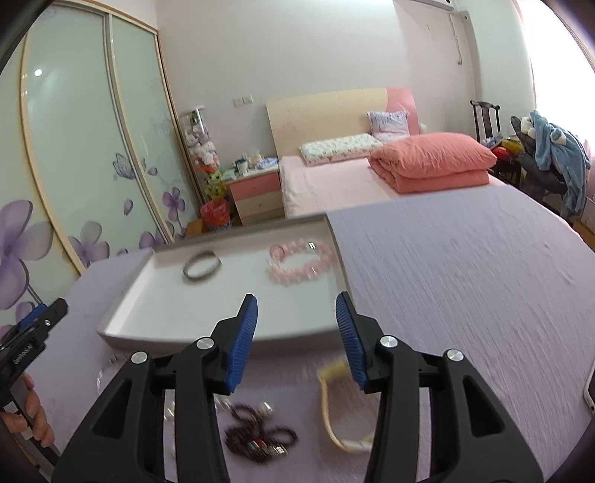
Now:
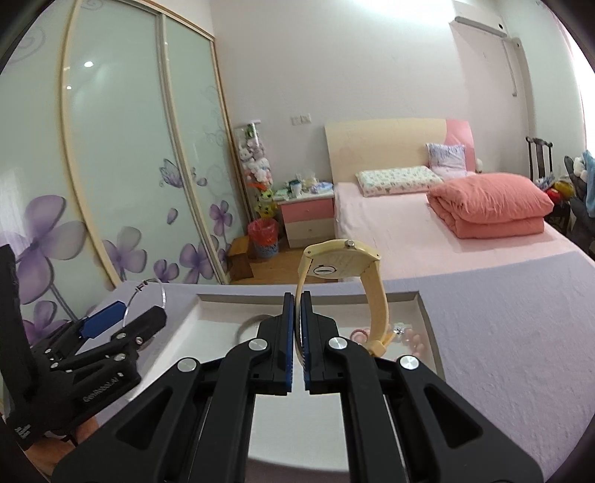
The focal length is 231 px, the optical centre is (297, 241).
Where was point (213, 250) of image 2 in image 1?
[169, 235]
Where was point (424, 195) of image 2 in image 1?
[366, 159]
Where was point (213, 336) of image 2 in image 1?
[167, 281]
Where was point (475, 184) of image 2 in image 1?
[412, 143]
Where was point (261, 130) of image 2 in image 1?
[205, 115]
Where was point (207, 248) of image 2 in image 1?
[163, 234]
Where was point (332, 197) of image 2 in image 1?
[277, 171]
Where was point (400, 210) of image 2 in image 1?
[342, 175]
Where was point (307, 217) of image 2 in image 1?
[256, 193]
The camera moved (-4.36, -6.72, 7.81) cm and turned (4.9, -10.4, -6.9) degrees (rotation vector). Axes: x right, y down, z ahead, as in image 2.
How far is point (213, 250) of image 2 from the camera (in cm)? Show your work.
Same point in image 1: (169, 235)
Lens distortion: too large to triangulate
Estimated depth ≈ 159.6 cm
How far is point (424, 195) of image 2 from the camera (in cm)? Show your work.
Same point in image 1: (366, 159)
Lens distortion: too large to triangulate
Estimated depth ≈ 147.1 cm
